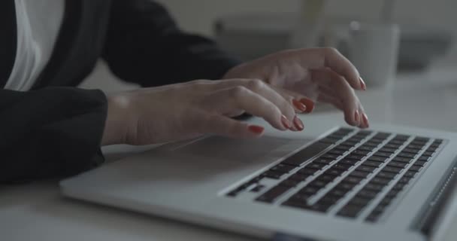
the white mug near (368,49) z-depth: 1207 mm.
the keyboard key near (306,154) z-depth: 701 mm.
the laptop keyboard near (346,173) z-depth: 643 mm.
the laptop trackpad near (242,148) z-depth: 717 mm.
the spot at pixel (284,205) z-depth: 577 mm.
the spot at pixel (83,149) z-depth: 652 mm.
